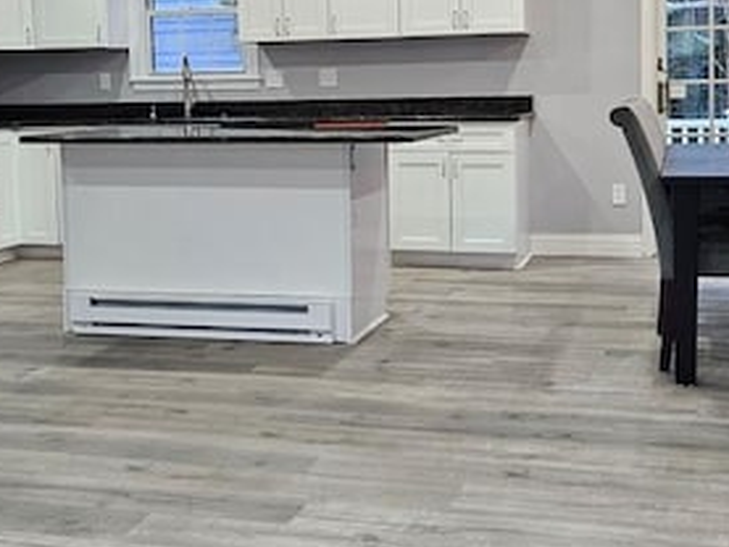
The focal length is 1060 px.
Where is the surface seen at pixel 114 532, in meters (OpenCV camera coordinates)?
(-0.61, 0.62, 2.68)

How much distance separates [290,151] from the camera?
14.2ft

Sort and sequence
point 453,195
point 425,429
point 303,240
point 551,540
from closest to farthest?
point 551,540 → point 425,429 → point 303,240 → point 453,195

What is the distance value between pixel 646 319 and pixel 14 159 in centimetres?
403

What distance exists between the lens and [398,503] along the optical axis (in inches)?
110

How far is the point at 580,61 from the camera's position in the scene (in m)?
6.16

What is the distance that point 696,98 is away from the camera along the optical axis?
6.15m

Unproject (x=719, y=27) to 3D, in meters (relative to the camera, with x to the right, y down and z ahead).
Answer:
(2.07, -1.43, 6.01)

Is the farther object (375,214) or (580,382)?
(375,214)

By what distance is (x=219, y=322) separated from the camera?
4.55 metres

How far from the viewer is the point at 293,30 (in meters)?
6.34

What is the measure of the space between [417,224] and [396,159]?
1.30 feet

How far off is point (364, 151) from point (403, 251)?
1.77m

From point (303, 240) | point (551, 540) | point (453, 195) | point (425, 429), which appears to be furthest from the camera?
point (453, 195)

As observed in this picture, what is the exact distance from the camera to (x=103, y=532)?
2.68 m

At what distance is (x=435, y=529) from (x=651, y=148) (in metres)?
1.85

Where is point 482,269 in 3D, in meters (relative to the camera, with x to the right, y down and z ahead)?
(0.67, -0.03, 5.99)

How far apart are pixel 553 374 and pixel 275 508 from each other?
4.78 feet

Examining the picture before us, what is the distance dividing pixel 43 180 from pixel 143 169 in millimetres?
2369

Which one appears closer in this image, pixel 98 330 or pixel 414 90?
pixel 98 330

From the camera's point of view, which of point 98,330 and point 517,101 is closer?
point 98,330

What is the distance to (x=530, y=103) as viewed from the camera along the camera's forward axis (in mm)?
6270

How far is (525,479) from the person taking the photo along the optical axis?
2.93 meters
